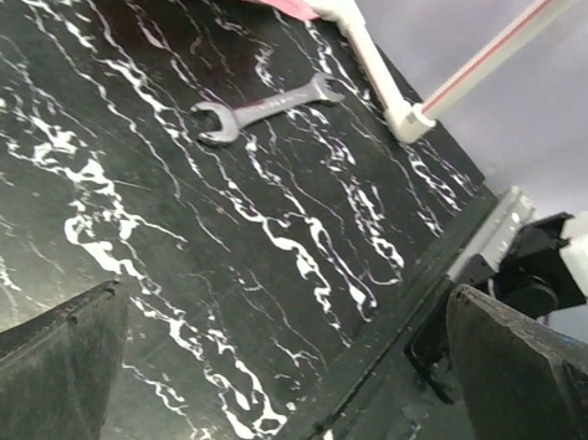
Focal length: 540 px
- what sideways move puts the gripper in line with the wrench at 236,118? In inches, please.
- 2 in to the left to line up with the wrench at 236,118.
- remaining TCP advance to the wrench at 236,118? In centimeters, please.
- Something like 33 cm.
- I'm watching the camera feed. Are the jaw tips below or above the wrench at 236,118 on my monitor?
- The jaw tips appear below the wrench at 236,118 in the camera image.
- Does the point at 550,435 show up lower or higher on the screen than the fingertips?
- The point at 550,435 is lower in the shot.
